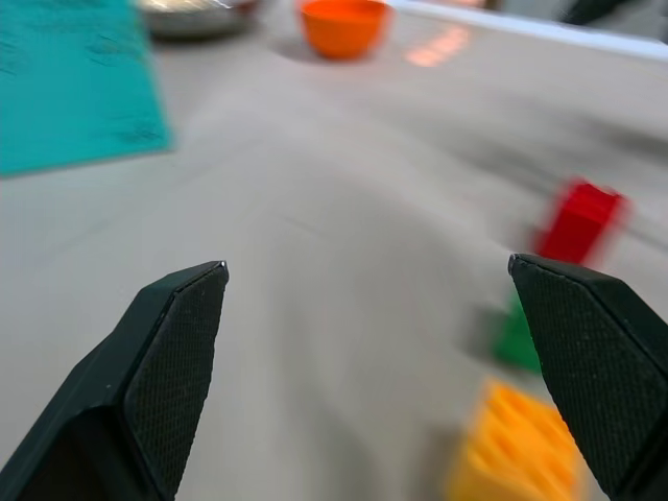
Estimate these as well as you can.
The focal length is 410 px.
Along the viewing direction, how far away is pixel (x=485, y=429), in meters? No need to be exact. That's 0.13 m.
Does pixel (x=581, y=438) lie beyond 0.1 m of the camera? No
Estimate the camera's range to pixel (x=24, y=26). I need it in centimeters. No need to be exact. I'd say 24 cm.
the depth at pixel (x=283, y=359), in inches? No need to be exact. 7 in or so.
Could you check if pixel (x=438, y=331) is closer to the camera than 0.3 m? Yes
